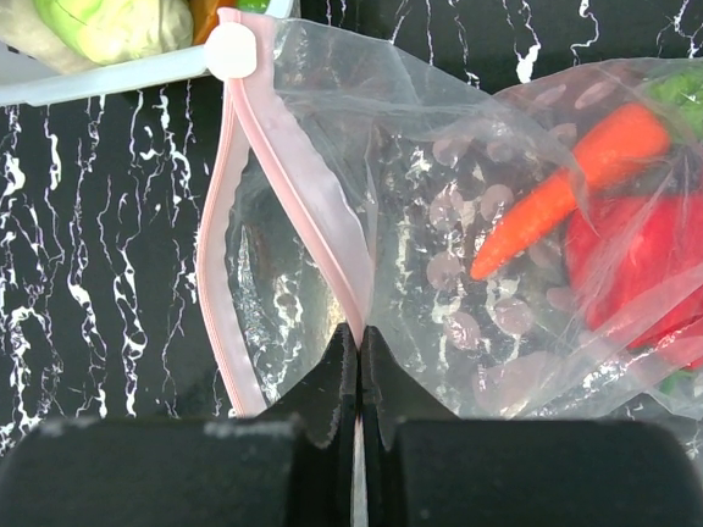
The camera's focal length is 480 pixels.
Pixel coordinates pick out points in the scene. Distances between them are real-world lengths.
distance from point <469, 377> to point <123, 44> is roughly 12.8 inches
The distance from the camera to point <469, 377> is 13.6 inches.
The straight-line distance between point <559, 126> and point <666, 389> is 7.4 inches.
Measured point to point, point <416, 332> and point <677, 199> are 7.5 inches apart.
